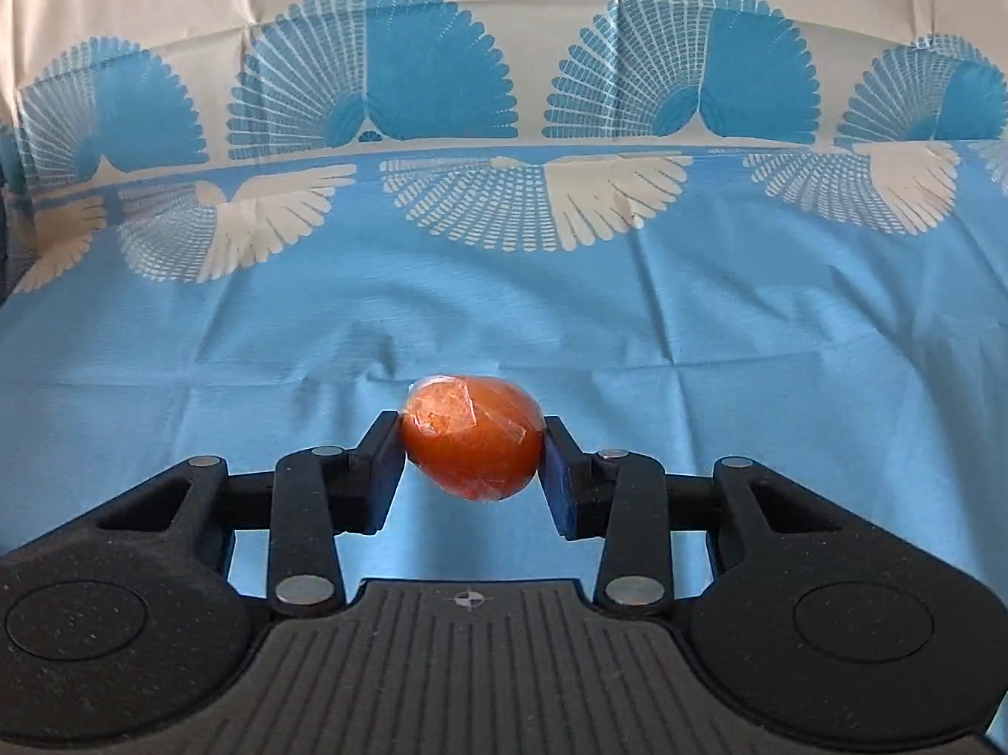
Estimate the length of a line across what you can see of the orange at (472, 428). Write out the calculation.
Physical size ≈ 3.0 cm
Opposite edges: (471, 499), (473, 376)
Size in the image = √((473 - 471)² + (499 - 376)²) = 123 px
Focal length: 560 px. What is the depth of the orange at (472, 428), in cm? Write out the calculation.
Distance from the camera = focal length × physical size / size in the image = 560 × 3.0 / 123 = 13.7 cm
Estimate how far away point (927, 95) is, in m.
0.419
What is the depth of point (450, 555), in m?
0.248
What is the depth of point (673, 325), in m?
0.335
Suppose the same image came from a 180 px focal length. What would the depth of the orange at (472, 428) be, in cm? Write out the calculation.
Distance from the camera = focal length × physical size / size in the image = 180 × 3.0 / 123 = 4.4 cm
